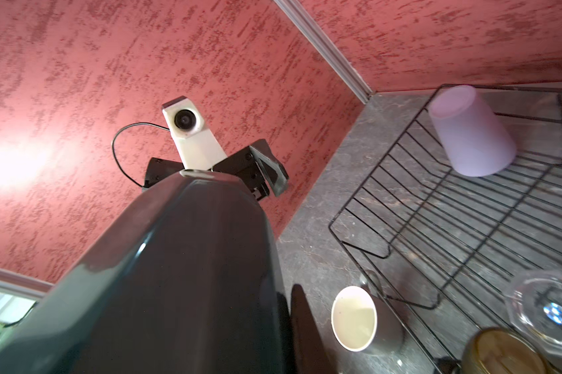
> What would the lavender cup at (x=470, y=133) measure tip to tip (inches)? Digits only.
5.8
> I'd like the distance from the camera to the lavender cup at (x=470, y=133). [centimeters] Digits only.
33.0
